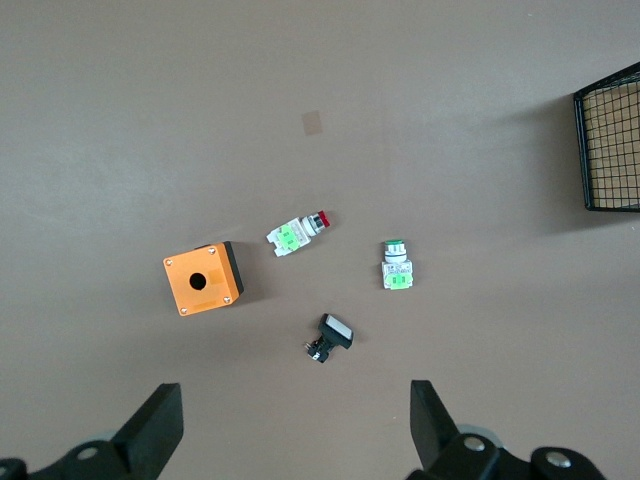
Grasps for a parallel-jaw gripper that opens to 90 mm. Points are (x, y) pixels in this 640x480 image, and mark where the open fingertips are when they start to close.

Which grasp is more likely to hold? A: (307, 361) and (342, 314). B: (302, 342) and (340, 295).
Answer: A

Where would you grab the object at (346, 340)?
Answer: [[313, 310], [346, 354]]

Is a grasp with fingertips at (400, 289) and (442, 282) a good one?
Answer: No

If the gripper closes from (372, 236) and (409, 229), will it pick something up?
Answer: No

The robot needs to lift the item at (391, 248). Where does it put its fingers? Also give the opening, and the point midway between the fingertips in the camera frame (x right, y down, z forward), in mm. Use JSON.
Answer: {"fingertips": [[373, 265], [415, 260]], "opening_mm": 58, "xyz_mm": [98, 26, 530]}

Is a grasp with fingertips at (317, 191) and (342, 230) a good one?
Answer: No

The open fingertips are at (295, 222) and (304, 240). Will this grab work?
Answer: No

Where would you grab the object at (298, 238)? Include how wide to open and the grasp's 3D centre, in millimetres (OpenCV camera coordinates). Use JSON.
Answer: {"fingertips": [[290, 212], [310, 249]], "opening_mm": 57, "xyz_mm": [-31, -18, 530]}

